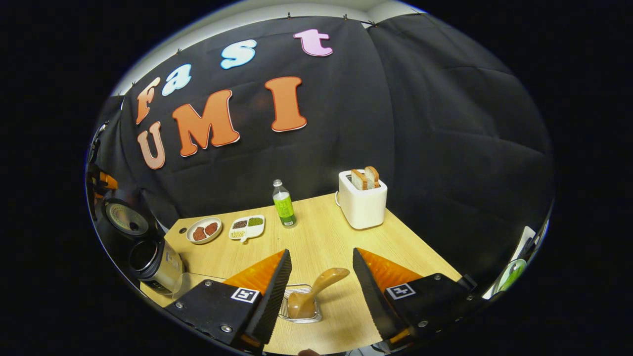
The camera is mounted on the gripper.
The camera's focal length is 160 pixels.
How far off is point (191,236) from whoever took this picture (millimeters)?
523 millimeters

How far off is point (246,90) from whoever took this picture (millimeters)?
564 millimeters

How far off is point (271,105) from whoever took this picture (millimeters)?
622 millimeters

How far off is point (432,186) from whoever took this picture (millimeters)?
618 millimeters

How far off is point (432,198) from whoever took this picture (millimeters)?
630 millimeters

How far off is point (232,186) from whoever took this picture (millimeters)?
727 millimeters

